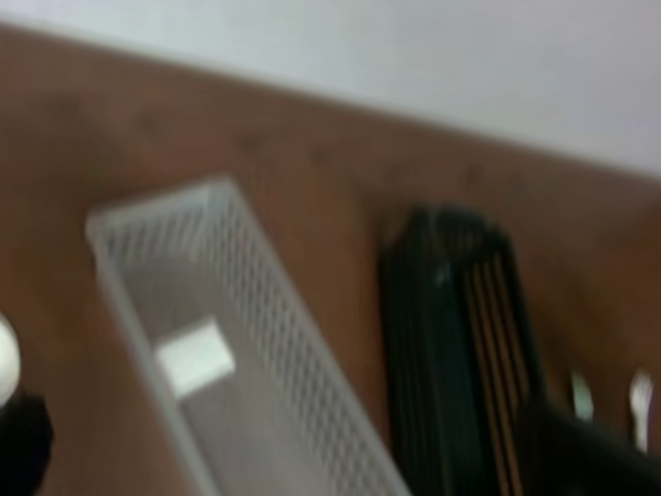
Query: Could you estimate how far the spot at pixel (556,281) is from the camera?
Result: 70.4 cm.
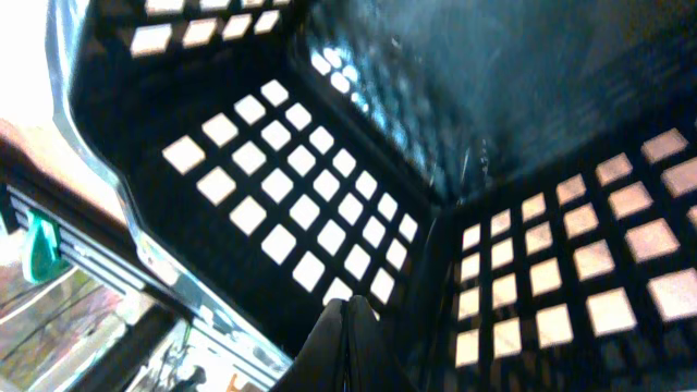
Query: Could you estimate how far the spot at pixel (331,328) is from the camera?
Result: 7.6 cm.
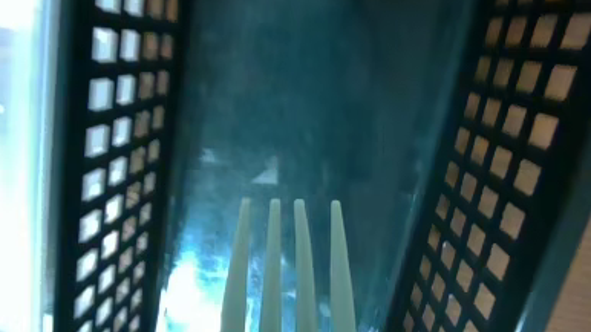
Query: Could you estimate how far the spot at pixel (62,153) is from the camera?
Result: 11.1 cm.
